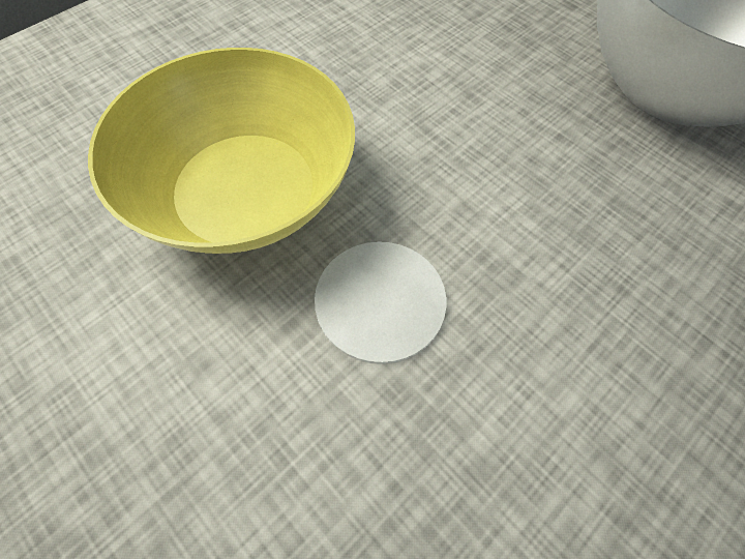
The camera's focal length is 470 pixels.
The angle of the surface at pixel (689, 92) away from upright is 17°.
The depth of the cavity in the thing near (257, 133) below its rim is 0.054 m.
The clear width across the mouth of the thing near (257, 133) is 0.164 m.
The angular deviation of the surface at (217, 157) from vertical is 90°.
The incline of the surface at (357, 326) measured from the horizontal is 0°.
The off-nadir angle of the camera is 27°.
